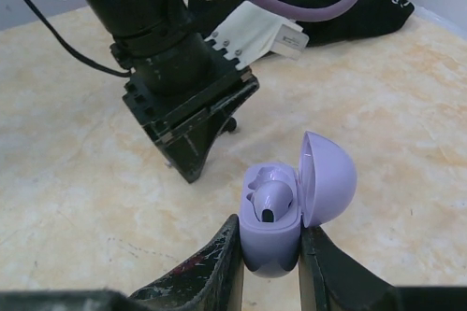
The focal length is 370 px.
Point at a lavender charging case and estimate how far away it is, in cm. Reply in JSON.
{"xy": [282, 200], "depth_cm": 12.2}
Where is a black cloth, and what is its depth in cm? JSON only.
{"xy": [382, 10], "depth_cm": 54.3}
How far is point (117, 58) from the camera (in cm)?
25.9
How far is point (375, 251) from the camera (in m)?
0.33
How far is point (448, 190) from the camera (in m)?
0.38
